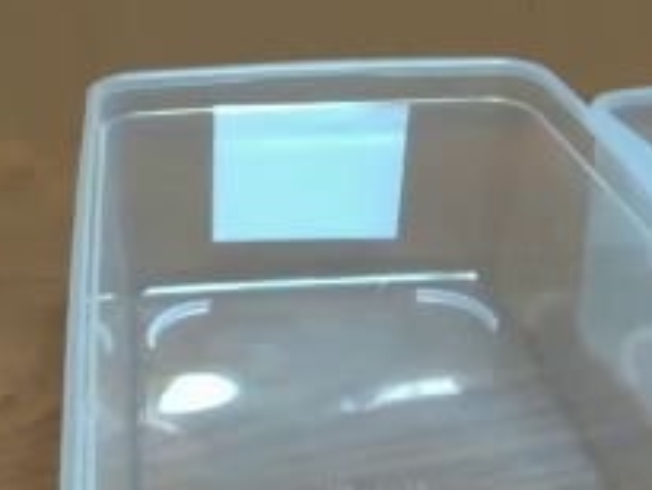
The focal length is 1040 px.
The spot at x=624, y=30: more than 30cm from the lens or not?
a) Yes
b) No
a)
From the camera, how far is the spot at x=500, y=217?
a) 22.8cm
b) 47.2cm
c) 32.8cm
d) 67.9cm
b)
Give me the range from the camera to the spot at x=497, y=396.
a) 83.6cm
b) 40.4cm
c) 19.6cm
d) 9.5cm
b)
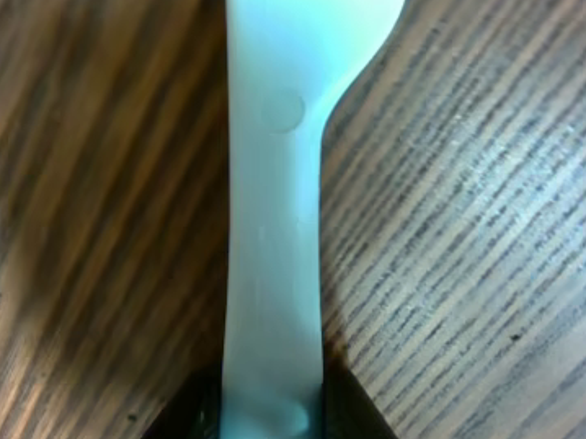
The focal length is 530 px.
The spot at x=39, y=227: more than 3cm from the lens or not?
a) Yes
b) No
a)
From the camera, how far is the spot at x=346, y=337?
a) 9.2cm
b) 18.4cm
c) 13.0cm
a)
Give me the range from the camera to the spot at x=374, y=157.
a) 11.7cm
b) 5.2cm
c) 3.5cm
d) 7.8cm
d)
